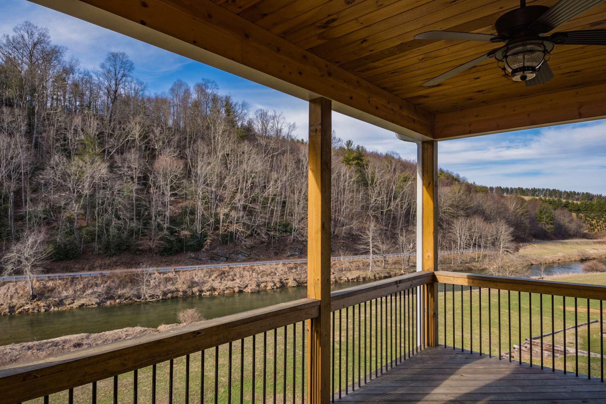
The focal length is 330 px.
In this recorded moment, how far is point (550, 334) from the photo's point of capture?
6758 millimetres

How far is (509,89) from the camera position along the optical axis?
293cm

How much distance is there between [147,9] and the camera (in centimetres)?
142

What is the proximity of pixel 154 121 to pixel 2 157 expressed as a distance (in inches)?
164

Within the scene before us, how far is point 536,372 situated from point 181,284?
9.64m

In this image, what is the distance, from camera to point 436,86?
9.26 ft

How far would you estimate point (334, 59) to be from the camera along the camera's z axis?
2.36m

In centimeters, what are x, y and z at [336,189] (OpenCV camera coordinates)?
(136, -50, 1316)

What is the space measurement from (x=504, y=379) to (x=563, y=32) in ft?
8.75

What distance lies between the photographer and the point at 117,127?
11438 millimetres

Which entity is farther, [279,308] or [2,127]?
[2,127]

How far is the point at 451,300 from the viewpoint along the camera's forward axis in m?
12.2

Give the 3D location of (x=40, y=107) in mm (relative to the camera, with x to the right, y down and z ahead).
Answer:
(-7076, -2552, 8867)

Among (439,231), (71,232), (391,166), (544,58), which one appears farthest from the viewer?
(391,166)

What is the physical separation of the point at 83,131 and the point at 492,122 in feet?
37.4

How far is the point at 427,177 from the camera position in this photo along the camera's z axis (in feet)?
12.3

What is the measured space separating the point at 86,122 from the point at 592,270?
43.9ft

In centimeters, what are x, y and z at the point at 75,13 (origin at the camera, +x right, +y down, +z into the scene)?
(-94, -78, 136)

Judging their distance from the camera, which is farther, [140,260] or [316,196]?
[140,260]

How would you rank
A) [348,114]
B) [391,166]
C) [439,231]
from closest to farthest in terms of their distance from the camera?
[348,114] < [439,231] < [391,166]

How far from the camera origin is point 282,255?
458 inches

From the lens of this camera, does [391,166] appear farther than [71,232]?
Yes

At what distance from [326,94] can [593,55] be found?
6.04ft
